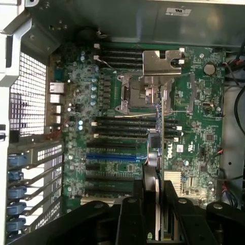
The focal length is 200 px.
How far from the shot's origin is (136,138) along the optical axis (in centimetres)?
35.9

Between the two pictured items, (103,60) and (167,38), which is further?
(103,60)

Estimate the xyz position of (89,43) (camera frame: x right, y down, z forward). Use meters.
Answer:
(-0.058, -0.142, 0.365)

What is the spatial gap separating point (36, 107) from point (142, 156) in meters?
0.190

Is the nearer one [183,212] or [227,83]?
[183,212]

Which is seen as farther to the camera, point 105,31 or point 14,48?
point 105,31

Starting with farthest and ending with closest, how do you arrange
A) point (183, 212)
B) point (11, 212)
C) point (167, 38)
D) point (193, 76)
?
point (167, 38), point (193, 76), point (11, 212), point (183, 212)

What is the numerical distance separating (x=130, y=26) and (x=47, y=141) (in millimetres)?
220

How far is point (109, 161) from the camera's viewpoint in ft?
1.200

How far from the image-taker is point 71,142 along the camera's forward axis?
37.2 centimetres

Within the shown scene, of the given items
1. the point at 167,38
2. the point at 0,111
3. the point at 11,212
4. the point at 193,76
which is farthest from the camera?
the point at 167,38

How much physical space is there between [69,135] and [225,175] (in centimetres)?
29.7

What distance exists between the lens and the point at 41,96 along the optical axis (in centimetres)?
32.2

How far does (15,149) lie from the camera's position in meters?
0.259

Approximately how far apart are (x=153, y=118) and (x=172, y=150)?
0.218 feet

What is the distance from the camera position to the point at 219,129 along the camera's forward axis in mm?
348

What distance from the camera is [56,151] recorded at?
342mm

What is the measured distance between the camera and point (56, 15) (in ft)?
0.913

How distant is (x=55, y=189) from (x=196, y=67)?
0.324 m

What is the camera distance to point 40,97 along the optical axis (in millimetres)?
318

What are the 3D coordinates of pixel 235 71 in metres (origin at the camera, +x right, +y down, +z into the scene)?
(0.208, -0.095, 0.355)

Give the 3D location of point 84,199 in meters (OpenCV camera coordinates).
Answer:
(-0.068, 0.137, 0.363)

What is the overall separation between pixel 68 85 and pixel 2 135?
0.164 meters
